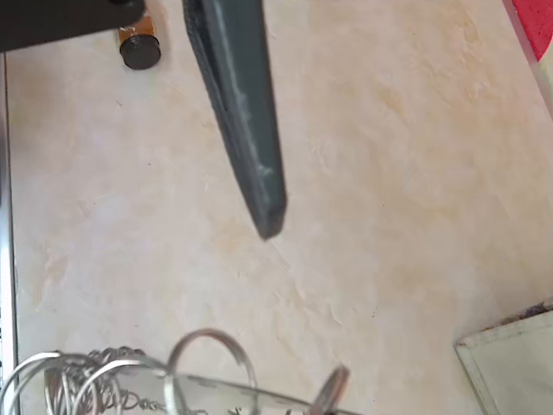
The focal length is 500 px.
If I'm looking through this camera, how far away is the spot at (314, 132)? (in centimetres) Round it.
61
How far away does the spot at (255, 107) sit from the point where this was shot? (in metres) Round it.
0.08
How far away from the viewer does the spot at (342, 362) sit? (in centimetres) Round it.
52
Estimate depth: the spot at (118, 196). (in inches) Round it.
21
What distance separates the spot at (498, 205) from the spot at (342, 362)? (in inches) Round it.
11
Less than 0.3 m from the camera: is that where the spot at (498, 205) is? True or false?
False.
